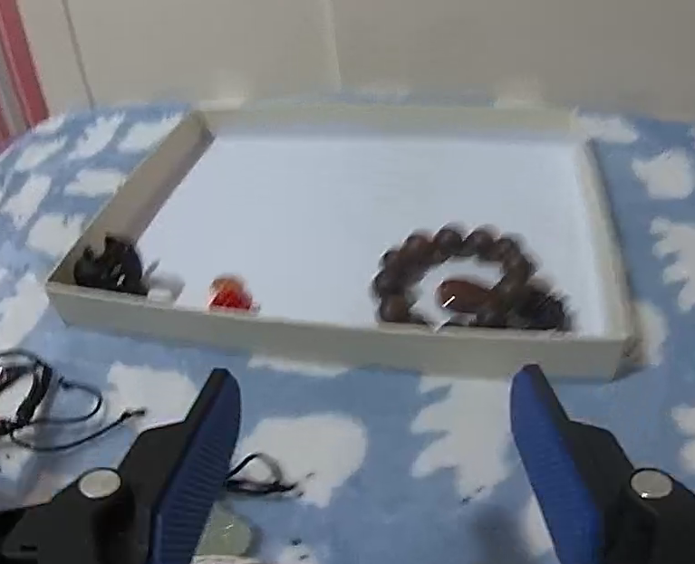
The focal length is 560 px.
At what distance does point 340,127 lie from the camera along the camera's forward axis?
455mm

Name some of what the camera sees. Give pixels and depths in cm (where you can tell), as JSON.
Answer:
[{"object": "white tray", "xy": [598, 216], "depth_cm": 31.4}, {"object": "brown bead bracelet", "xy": [467, 278]}]

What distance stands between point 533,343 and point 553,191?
6.84 inches

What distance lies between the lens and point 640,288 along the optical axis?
0.299 metres

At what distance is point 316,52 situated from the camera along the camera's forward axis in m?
0.510

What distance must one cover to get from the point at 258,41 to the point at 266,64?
26mm

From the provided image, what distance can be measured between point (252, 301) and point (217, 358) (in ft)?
0.145

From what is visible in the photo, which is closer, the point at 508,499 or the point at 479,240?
the point at 508,499

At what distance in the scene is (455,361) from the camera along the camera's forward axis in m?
0.265

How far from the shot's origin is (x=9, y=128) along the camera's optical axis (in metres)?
1.431

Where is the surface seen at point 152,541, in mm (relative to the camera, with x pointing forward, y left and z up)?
(70, 28, -38)

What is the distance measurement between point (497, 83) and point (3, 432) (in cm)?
48.7

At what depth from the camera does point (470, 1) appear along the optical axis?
44.2 centimetres

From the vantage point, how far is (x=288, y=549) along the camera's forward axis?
0.698ft

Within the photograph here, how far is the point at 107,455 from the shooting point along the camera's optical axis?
0.832 feet

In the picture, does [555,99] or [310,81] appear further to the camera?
[310,81]

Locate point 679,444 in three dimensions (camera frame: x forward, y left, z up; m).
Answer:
(0.220, -0.154, -0.080)

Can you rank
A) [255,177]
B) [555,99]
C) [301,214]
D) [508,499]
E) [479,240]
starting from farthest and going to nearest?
[555,99], [255,177], [301,214], [479,240], [508,499]
